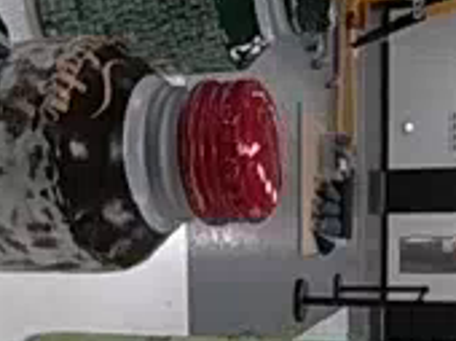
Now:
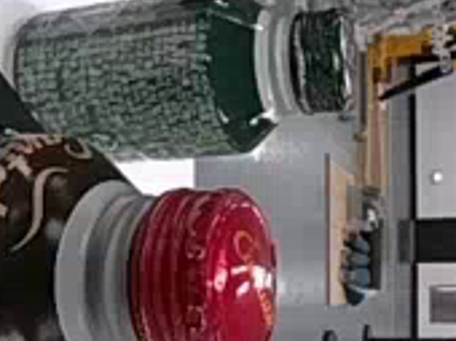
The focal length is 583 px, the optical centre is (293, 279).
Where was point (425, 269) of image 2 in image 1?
[394, 220]
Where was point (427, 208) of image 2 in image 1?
[398, 158]
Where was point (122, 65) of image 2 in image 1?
out of view
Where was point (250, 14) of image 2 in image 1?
out of view
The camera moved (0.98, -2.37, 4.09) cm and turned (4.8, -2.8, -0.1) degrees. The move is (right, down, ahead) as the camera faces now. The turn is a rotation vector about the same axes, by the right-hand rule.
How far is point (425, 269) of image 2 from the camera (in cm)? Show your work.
Same point in image 1: (394, 220)
Lens distortion: small
Corrected for the turn = (394, 220) rotated by (-4.8, 2.8, 0.1) degrees = (423, 269)
Parallax in x = 423 - 425 = -2 px, too small to triangulate
Estimated depth ~ 933.1 cm
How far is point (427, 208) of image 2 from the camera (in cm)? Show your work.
Same point in image 1: (398, 158)
Lens distortion: small
Corrected for the turn = (398, 158) rotated by (-4.8, 2.8, 0.1) degrees = (426, 207)
Parallax in x = 426 - 427 = -1 px, too small to triangulate
Estimated depth ~ 931.6 cm
